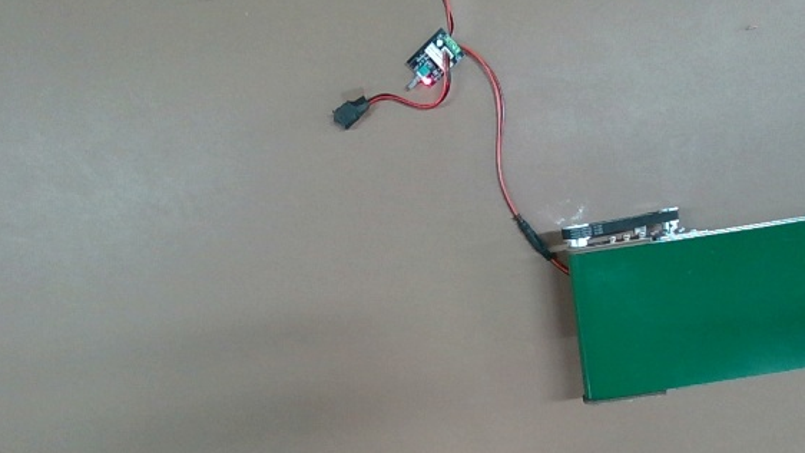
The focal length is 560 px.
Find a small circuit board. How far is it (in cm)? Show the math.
Position in the image: (439, 55)
Edge pixels: (408, 83), (454, 40)
Size in pixels = sqrt((454 - 408)^2 + (83 - 40)^2) = 63 px
Real size: about 6.3 cm
Depth = focal length * real size / size in pixels = 560 * 6.3 / 63 = 56.0 cm
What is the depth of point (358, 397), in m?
0.628
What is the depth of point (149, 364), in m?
0.622
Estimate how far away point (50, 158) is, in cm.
58.5
